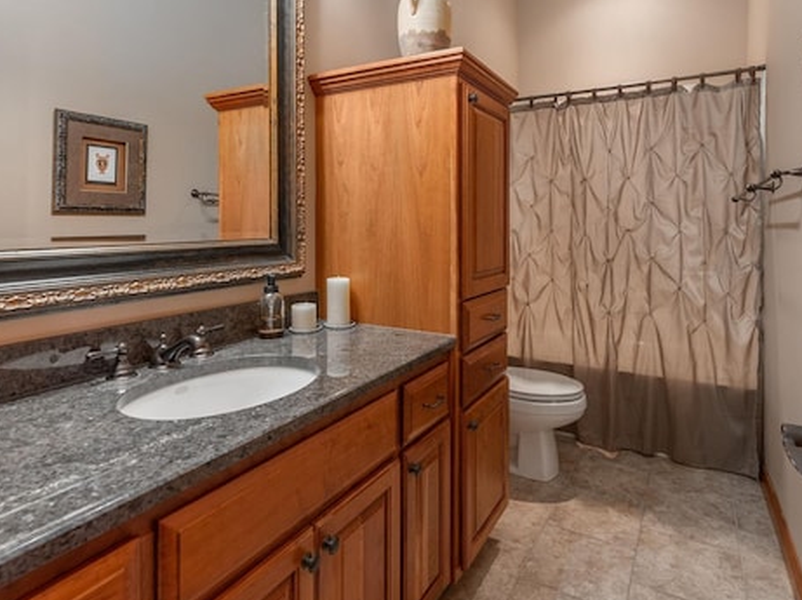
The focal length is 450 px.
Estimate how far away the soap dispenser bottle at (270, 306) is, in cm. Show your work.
Opposite edges: (274, 274), (270, 338)
Real span ≈ 18.9 cm
Span in pixels = √((274 - 270)² + (338 - 274)²) = 64 px
Distance from the camera = focal length · real span / span in pixels = 450 · 18.9 / 64 = 132.9 cm
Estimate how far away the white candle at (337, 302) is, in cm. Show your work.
Opposite edges: (338, 275), (338, 328)
Real span ≈ 17.4 cm
Span in pixels = 328 - 275 = 53 px
Distance from the camera = focal length · real span / span in pixels = 450 · 17.4 / 53 = 147.7 cm
